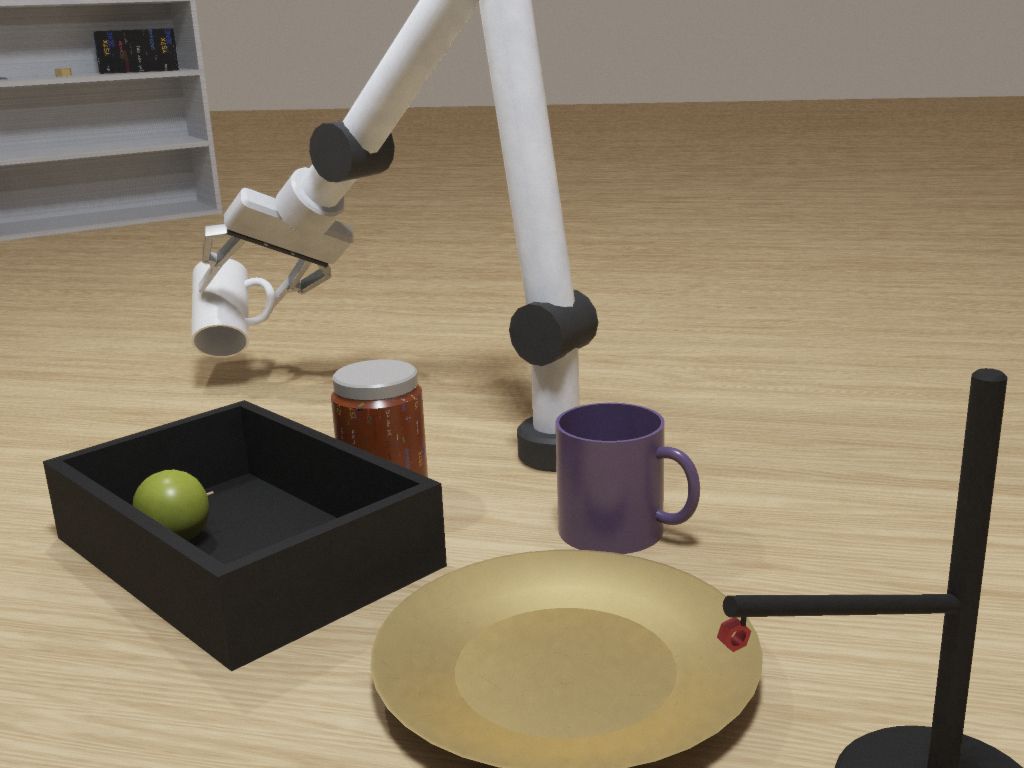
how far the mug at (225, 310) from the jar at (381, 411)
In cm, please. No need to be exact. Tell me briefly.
42 centimeters or so.
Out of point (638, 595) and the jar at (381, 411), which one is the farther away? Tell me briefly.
I'd go with the jar at (381, 411).
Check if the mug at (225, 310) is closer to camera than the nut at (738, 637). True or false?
False.
